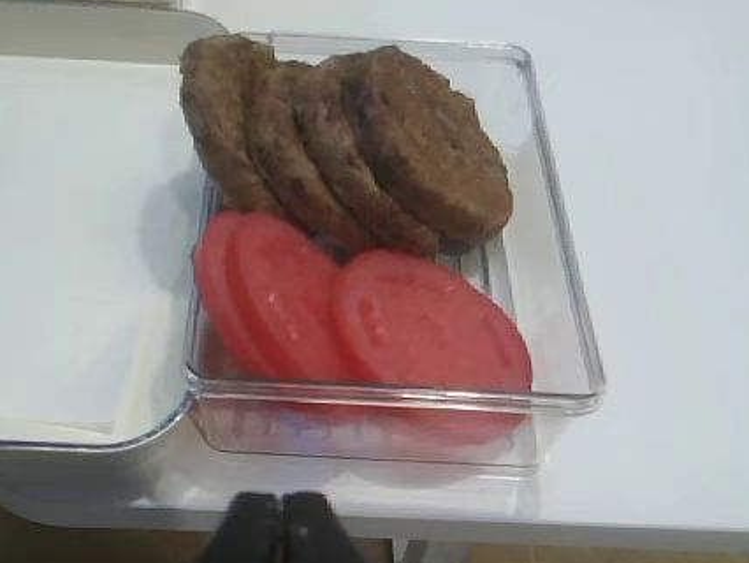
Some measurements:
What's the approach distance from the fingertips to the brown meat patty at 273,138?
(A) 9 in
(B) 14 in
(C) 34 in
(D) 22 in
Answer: (A)
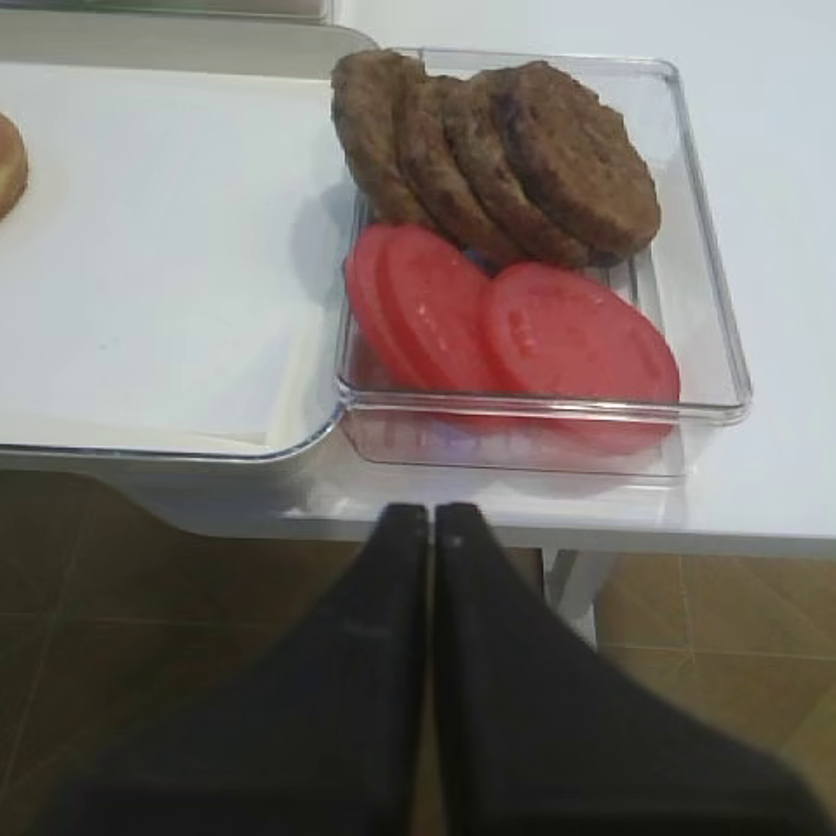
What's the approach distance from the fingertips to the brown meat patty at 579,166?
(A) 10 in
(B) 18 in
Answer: (A)
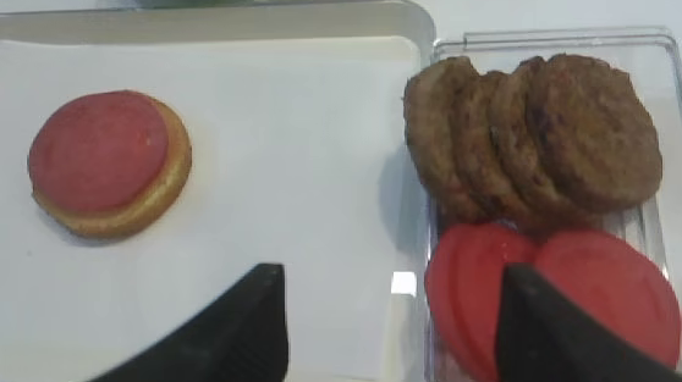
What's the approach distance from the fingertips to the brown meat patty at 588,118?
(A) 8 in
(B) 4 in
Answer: (A)
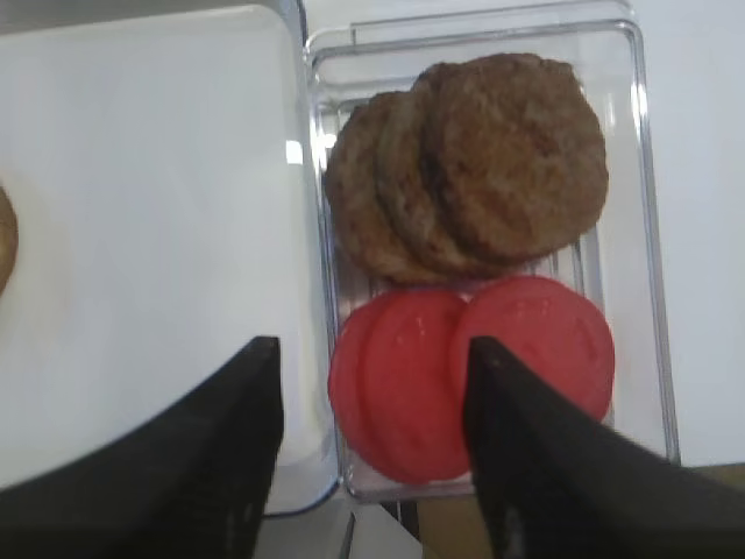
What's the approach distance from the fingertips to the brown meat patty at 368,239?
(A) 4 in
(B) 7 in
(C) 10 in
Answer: (A)
